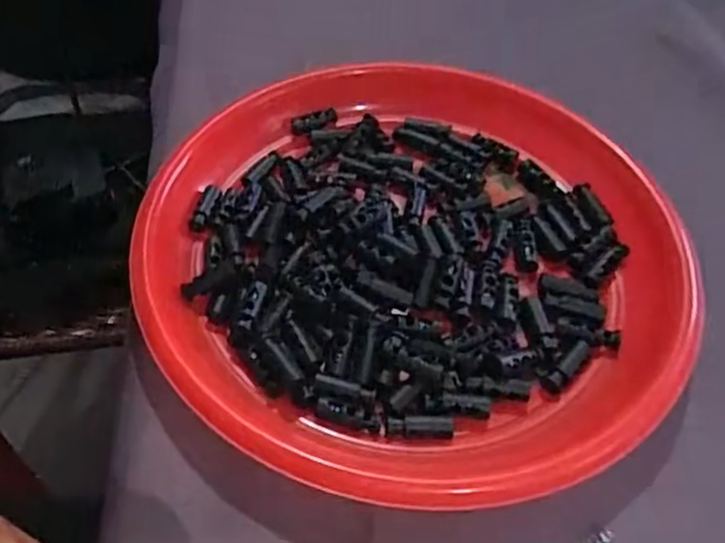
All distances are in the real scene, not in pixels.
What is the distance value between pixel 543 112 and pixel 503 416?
15.9cm

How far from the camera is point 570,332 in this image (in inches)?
11.55

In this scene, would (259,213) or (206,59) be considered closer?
(259,213)

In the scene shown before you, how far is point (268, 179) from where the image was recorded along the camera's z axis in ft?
1.091

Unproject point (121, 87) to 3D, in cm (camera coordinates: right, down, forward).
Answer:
(-25.8, -19.8, 69.4)

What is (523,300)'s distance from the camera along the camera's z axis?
11.81 inches

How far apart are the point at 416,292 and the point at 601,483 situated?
0.314 ft

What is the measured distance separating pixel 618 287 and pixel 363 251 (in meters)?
0.109

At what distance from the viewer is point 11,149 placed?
20.76 inches

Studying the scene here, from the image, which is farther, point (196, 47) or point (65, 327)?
point (196, 47)

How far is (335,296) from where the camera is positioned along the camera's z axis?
0.286 m

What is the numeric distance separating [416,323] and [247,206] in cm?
9.8

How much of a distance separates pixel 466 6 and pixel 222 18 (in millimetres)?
222

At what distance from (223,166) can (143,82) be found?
16.19 inches

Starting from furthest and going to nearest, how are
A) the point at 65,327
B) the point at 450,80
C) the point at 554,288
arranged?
the point at 65,327 > the point at 450,80 > the point at 554,288

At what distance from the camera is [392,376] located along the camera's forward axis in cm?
27.2

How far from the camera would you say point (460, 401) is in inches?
10.70

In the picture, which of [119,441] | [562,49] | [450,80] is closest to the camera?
[119,441]

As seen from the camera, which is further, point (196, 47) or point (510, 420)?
point (196, 47)

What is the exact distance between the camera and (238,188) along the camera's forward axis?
33.1 centimetres

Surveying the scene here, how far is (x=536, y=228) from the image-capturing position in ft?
1.059

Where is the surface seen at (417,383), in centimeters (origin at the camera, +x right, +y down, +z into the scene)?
(2.0, 4.2, 27.1)

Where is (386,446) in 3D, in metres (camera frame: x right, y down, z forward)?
(0.008, 0.064, 0.264)
